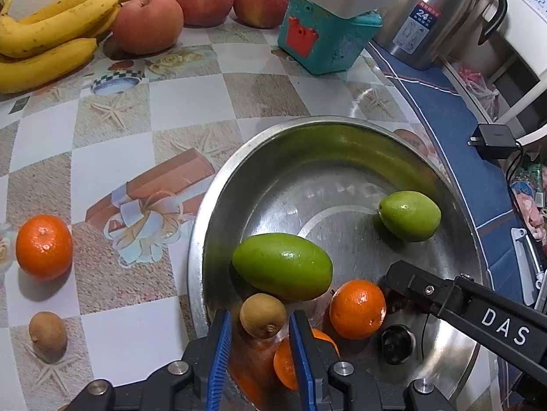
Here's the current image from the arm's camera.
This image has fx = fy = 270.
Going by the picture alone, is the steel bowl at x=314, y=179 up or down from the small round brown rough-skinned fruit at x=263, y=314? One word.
up
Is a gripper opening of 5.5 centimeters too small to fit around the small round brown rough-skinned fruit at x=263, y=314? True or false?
False
